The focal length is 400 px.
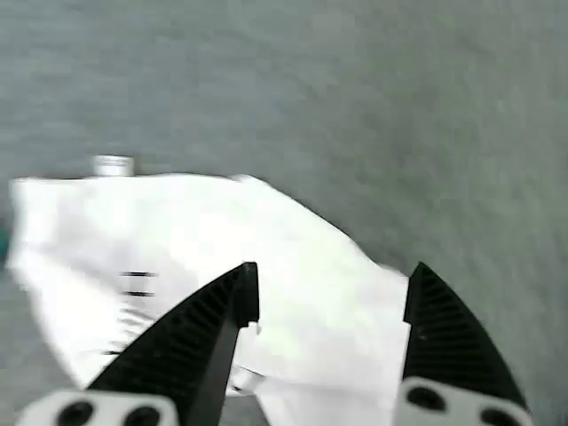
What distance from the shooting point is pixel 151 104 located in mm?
300

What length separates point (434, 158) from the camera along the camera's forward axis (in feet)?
1.074

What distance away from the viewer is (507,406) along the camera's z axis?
2.89 inches

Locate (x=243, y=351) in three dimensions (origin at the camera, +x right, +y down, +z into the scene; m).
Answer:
(-0.022, 0.104, 0.297)

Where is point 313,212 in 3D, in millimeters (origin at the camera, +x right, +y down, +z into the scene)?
(31, 3, 312)

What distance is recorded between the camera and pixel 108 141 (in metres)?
0.295

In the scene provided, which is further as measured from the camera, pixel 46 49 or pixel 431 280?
pixel 46 49

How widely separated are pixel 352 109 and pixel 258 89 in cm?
7.6

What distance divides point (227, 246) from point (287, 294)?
5.8cm

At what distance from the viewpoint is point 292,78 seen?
0.315 meters

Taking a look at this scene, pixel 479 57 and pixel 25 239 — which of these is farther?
pixel 479 57

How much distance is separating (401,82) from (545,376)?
26.8 cm

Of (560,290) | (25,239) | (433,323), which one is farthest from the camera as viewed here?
(560,290)

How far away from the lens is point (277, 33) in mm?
316

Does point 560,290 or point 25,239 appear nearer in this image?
point 25,239

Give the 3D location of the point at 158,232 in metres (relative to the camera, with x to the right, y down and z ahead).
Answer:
(-0.084, 0.018, 0.295)

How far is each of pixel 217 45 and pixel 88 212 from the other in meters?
0.157

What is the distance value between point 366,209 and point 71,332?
23.4 centimetres

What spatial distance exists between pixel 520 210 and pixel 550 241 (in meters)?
0.038

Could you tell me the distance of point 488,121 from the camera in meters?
0.336

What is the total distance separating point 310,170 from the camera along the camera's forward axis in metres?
0.313

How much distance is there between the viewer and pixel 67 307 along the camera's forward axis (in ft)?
0.932

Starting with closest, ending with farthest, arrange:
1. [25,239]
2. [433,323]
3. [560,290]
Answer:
[433,323]
[25,239]
[560,290]
